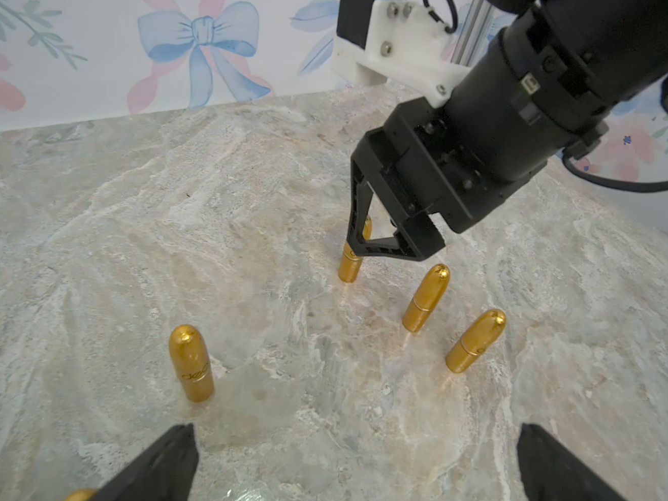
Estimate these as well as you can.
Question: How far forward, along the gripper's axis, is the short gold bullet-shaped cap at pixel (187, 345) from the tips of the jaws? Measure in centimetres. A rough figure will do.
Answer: 8 centimetres.

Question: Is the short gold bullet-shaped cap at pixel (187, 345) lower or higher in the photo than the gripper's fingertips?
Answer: Higher.

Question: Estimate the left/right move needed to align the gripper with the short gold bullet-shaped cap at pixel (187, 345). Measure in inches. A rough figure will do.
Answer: Left: 4 inches.

